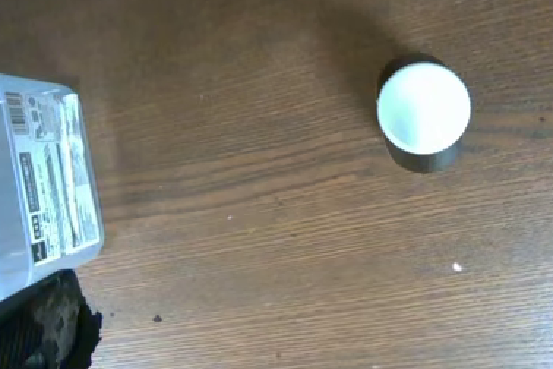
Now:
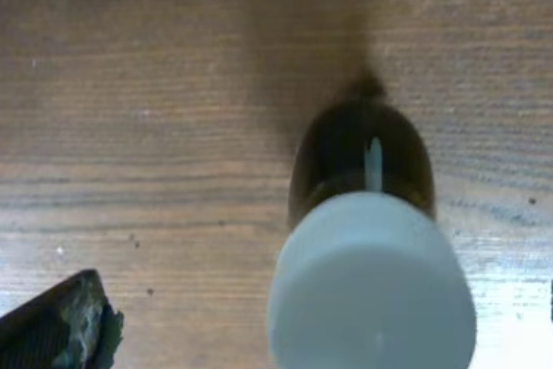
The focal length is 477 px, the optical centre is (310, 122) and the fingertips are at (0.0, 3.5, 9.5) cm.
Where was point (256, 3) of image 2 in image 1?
[333, 31]
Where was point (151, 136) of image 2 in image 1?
[280, 128]
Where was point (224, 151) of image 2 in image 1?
[328, 127]
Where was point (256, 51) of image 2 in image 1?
[338, 60]
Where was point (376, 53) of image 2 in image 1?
[414, 44]
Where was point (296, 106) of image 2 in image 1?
[369, 88]
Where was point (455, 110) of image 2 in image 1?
[474, 69]
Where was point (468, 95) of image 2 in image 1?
[481, 58]
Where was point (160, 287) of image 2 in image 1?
[299, 231]
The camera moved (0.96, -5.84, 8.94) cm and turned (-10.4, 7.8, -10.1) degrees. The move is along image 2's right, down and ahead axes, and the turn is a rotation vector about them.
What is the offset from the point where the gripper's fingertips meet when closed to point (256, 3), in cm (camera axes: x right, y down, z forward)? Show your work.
Same point in image 1: (333, 31)
Lens distortion: small
Corrected for the turn = (333, 31) rotated by (10.4, -7.8, 10.1) degrees = (292, -63)
Disparity in y = -63 - 3 = -66 px
Pixels from centre = -63 - 122 = -185 px
Depth = (focal length * move down - pixels from centre * move ahead) / disparity = (477 * (-5.84) - (-185) * 8.94) / (-66) = (-2785.68 - (-1653.9)) / (-66) = -1131.78 / (-66) = 17.1 cm
Right of the camera = (x - centre x) * depth / focal length = (256 - 310) * 17.1 / 477 = -1.9 cm
Down from the camera = (y - centre y) * depth / focal length = (3 - 122) * 17.1 / 477 = -4.3 cm
From the fingertips = (right, down, depth) - fingertips = (-1.9, -4.3, 17.1) - (0.0, 3.5, 9.5) = (-1.9, -7.8, 7.6) cm
Between the fingers? no
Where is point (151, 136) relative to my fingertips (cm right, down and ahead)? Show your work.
Same point in image 1: (280, 128)
Lens distortion: small
Corrected for the turn = (280, 128) rotated by (10.4, -7.8, 10.1) degrees = (220, 29)
Disparity in y = 29 - 136 = -107 px
Pixels from centre = 29 - 122 = -93 px
Depth = (focal length * move down - pixels from centre * move ahead) / disparity = (477 * (-5.84) - (-93) * 8.94) / (-107) = (-2785.68 - (-831.42)) / (-107) = -1954.26 / (-107) = 18.3 cm
Right of the camera = (x - centre x) * depth / focal length = (151 - 310) * 18.3 / 477 = -6.1 cm
Down from the camera = (y - centre y) * depth / focal length = (136 - 122) * 18.3 / 477 = 0.5 cm
From the fingertips = (right, down, depth) - fingertips = (-6.1, 0.5, 18.3) - (0.0, 3.5, 9.5) = (-6.1, -3.0, 8.8) cm
Between the fingers? no
